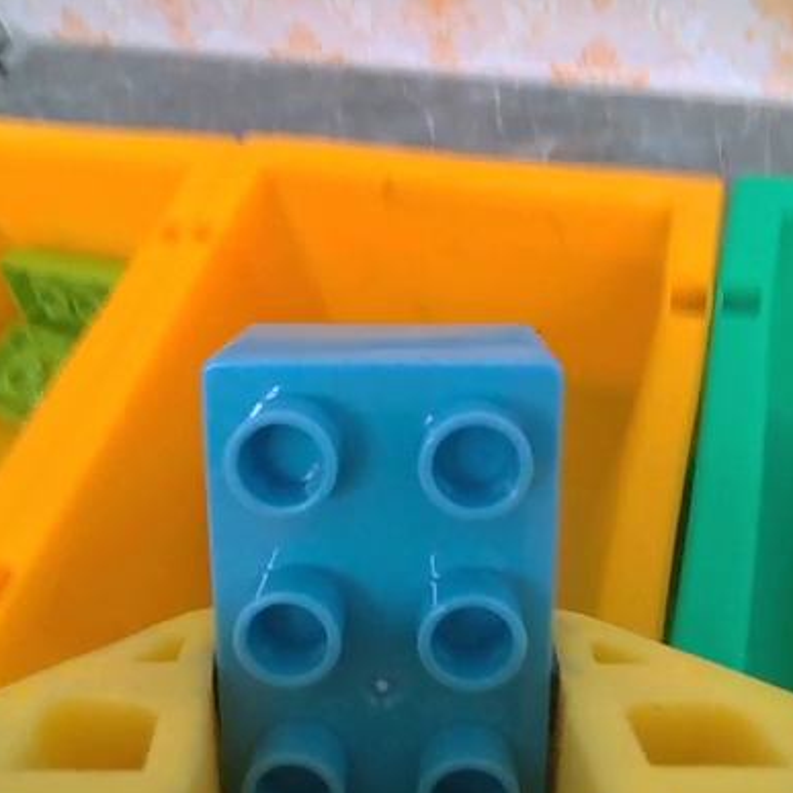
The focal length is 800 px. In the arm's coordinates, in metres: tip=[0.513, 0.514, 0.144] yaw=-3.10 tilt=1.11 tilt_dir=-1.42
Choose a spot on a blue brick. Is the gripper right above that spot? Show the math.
Blue brick: at (384, 587)
Where the gripper would land: (398, 653)
Error right in the image ≈ 0.004 m
Error up in the image ≈ -0.002 m
Image right, in the arm's axes = (cos(yaw), sin(yaw)) = (cos(-3.10), sin(-3.10)) = (-0.999, -0.042)
Image up, in the arm's axes = (-sin(yaw), cos(yaw)) = (0.042, -0.999)
Move = error right × image right + error up × image up = 0.004 × (-0.999, -0.042) + (-0.002) × (0.042, -0.999) = (-0.004, 0.002) m
Goal = tip + move = (0.513, 0.514) + (-0.004, 0.002) = (0.509, 0.516) m
Length of the move = √((-0.004)² + 0.002²) = 0.004 m
Lined up (within 0.02 m)? 0.004 < 0.02, so yes
